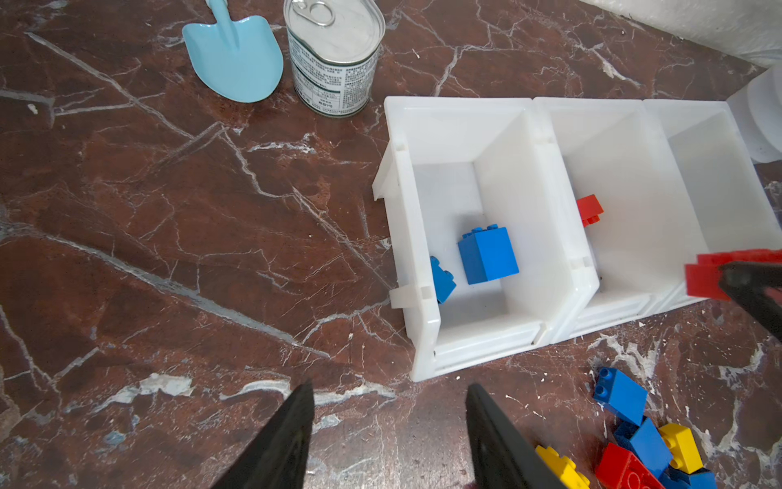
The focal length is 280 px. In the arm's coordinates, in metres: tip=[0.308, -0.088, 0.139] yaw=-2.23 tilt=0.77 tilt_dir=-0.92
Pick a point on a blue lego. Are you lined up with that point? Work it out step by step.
Blue lego: pixel (484, 245)
Going straight down, the gripper lands at: (347, 358)
Error right in the picture ≈ 0.107 m
Error up in the picture ≈ 0.083 m
Picture right, in the arm's axes = (cos(yaw), sin(yaw)) = (cos(-2.23), sin(-2.23)) = (-0.612, -0.790)
Picture up, in the arm's axes = (-sin(yaw), cos(yaw)) = (0.790, -0.612)
Move = error right · picture right + error up · picture up = 0.107 · (-0.612, -0.790) + 0.083 · (0.790, -0.612) = (0.000, -0.135) m
Target = tip + move = (0.308, -0.088) + (0.000, -0.135) = (0.308, -0.223) m
Length of the move = √(0.000² + (-0.135)²) = 0.135 m
Lined up (within 0.02 m)? 0.135 ≥ 0.02, so no
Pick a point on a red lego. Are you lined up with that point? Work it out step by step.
Red lego: pixel (620, 471)
Going straight down, the gripper lands at: (347, 358)
Error right in the picture ≈ 0.226 m
Error up in the picture ≈ -0.088 m
Picture right, in the arm's axes = (cos(yaw), sin(yaw)) = (cos(-2.23), sin(-2.23)) = (-0.612, -0.790)
Picture up, in the arm's axes = (-sin(yaw), cos(yaw)) = (0.790, -0.612)
Move = error right · picture right + error up · picture up = 0.226 · (-0.612, -0.790) + (-0.088) · (0.790, -0.612) = (-0.208, -0.125) m
Target = tip + move = (0.308, -0.088) + (-0.208, -0.125) = (0.100, -0.213) m
Length of the move = √((-0.208)² + (-0.125)²) = 0.243 m
Lined up (within 0.02 m)? 0.243 ≥ 0.02, so no
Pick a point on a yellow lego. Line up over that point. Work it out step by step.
Yellow lego: pixel (563, 462)
Going straight down, the gripper lands at: (347, 358)
Error right in the picture ≈ 0.166 m
Error up in the picture ≈ -0.074 m
Picture right, in the arm's axes = (cos(yaw), sin(yaw)) = (cos(-2.23), sin(-2.23)) = (-0.612, -0.790)
Picture up, in the arm's axes = (-sin(yaw), cos(yaw)) = (0.790, -0.612)
Move = error right · picture right + error up · picture up = 0.166 · (-0.612, -0.790) + (-0.074) · (0.790, -0.612) = (-0.160, -0.086) m
Target = tip + move = (0.308, -0.088) + (-0.160, -0.086) = (0.148, -0.174) m
Length of the move = √((-0.160)² + (-0.086)²) = 0.182 m
Lined up already (within 0.02 m)? 0.182 ≥ 0.02, so no
